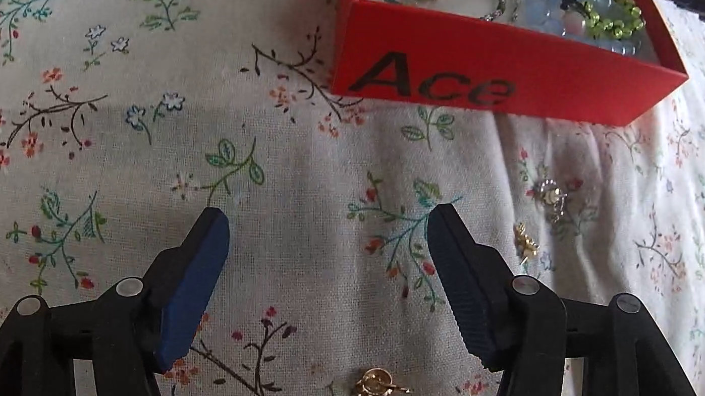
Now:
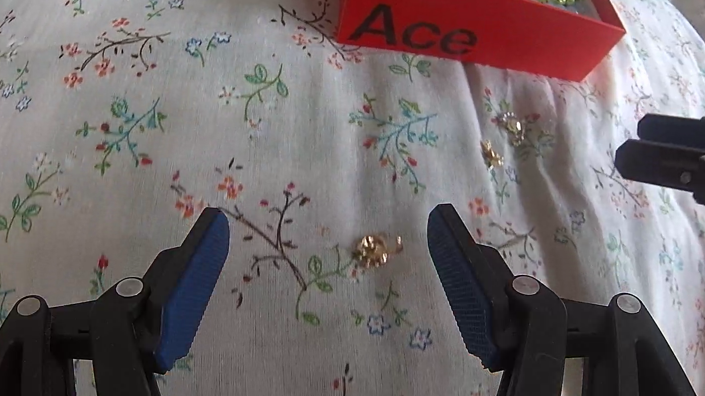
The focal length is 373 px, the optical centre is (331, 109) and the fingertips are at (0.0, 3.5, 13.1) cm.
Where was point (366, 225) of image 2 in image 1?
[368, 355]
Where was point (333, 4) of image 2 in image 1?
[327, 36]
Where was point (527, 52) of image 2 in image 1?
[572, 99]
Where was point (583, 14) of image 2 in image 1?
[641, 53]
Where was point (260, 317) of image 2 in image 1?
out of view
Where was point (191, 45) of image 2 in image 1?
[132, 114]
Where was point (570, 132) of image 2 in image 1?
[615, 201]
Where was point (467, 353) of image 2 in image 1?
out of view
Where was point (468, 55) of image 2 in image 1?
[501, 105]
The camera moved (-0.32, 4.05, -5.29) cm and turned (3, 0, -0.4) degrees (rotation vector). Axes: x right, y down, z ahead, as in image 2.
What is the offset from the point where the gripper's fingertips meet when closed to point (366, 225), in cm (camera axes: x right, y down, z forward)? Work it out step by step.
Same point in image 1: (368, 355)
Lens distortion: too large to triangulate
Estimated depth ≈ 15.6 cm
Right of the camera ≈ 1.5 cm
Down from the camera ≈ 5.0 cm
From the fingertips = (right, down, depth) - fingertips = (1.5, 5.0, 15.6) - (0.0, 3.5, 13.1) = (1.5, 1.5, 2.5) cm
Between the fingers? no
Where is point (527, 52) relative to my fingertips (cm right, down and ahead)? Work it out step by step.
Same point in image 1: (572, 99)
Lens distortion: too large to triangulate
Estimated depth ≈ 20.5 cm
Right of the camera ≈ 12.1 cm
Down from the camera ≈ -3.5 cm
From the fingertips = (right, down, depth) - fingertips = (12.1, -3.5, 20.5) - (0.0, 3.5, 13.1) = (12.1, -7.0, 7.4) cm
Between the fingers? no
